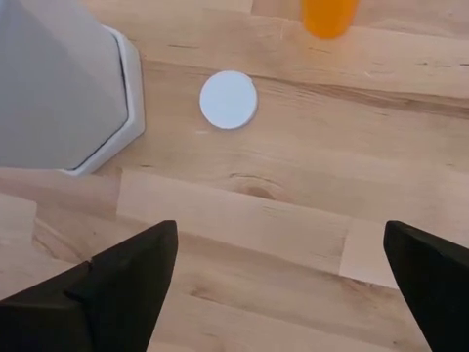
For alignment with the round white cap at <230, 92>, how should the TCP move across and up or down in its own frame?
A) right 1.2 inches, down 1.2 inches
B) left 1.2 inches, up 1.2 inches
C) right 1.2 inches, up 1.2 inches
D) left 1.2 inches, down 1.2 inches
B
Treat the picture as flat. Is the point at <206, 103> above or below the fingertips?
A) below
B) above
B
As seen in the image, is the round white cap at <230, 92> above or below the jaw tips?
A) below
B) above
B
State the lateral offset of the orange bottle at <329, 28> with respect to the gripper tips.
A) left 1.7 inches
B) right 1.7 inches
B
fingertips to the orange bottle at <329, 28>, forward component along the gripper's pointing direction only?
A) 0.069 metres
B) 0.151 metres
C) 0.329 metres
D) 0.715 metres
B
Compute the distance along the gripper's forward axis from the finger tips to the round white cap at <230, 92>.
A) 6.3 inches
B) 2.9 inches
A
